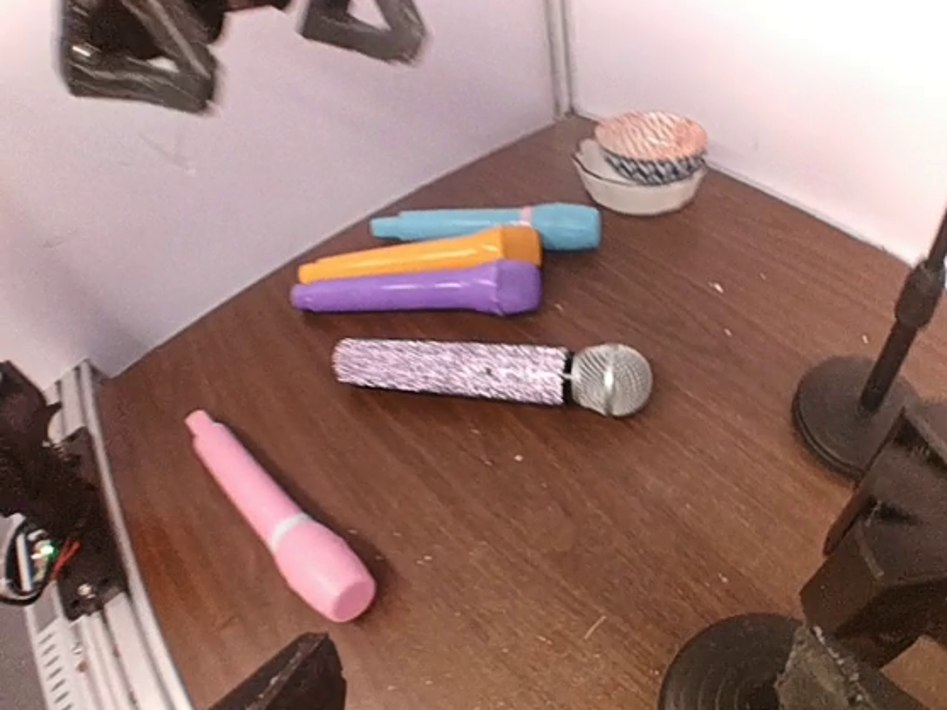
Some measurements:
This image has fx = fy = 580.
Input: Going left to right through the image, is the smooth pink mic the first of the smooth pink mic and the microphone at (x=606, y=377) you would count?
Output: yes
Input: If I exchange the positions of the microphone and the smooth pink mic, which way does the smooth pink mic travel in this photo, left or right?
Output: right
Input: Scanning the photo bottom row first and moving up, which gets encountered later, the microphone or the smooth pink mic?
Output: the microphone
